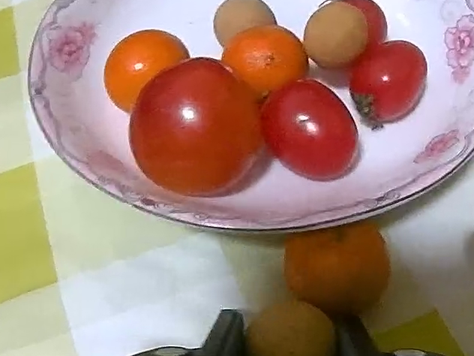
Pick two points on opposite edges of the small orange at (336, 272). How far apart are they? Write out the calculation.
Actual size ≈ 3.1 cm
Endpoints: (285, 281), (390, 263)
Apparent size = √((390 - 285)² + (281 - 263)²) = 107 px
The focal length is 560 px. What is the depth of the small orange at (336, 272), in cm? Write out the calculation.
Depth = focal length × actual size / apparent size = 560 × 3.1 / 107 = 16.2 cm
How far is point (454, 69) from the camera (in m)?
0.208
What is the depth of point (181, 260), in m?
0.179
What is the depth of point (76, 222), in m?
0.185
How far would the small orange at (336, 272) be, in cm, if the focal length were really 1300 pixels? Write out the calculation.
Depth = focal length × actual size / apparent size = 1300 × 3.1 / 107 = 37.7 cm
